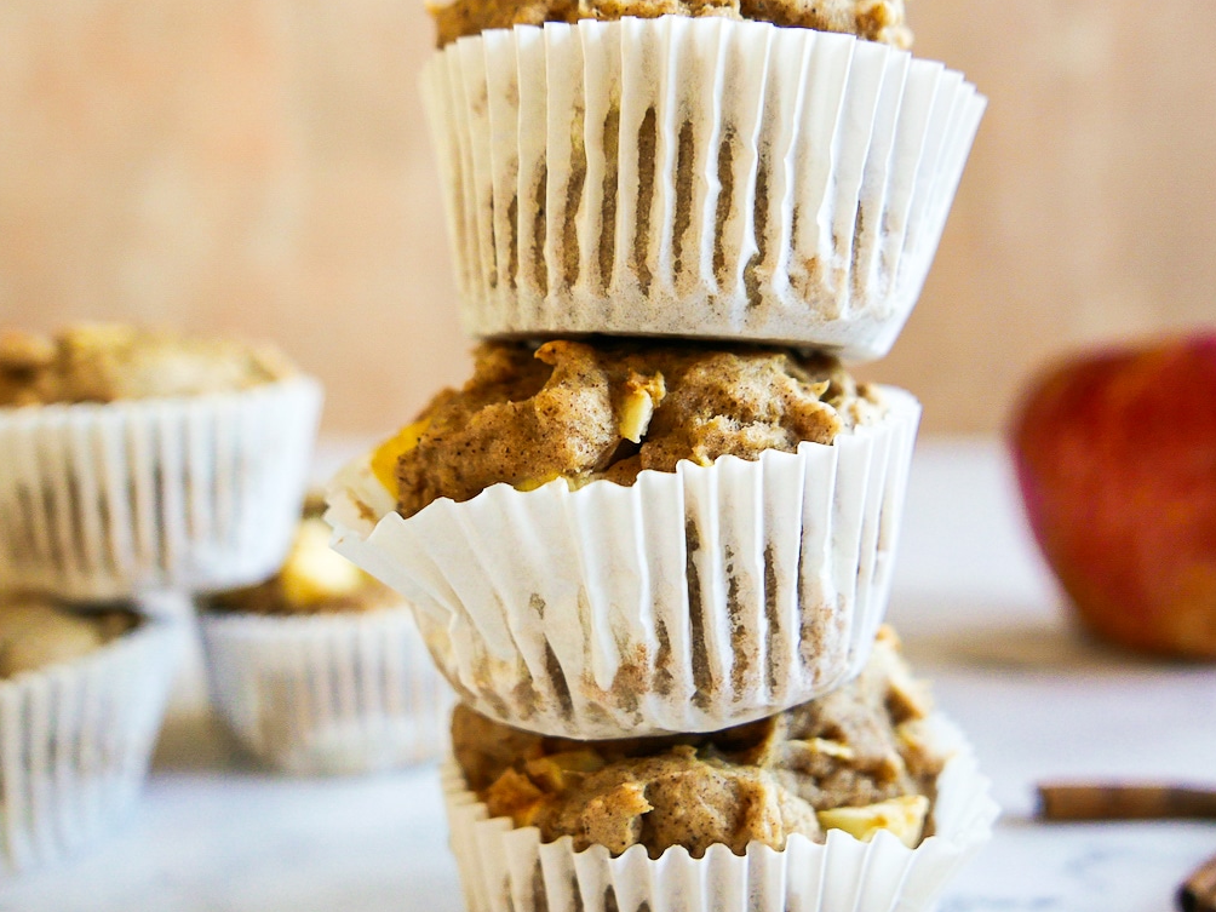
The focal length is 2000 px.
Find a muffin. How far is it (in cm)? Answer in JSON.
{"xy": [637, 532], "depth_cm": 23.2}
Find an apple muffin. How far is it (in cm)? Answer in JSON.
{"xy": [614, 413], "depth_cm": 24.0}
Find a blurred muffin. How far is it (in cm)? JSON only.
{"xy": [119, 366], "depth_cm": 33.8}
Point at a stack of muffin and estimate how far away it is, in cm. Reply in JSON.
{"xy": [686, 505], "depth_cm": 23.3}
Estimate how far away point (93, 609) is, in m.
0.342
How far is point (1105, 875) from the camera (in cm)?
30.4
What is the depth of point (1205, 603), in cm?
41.0
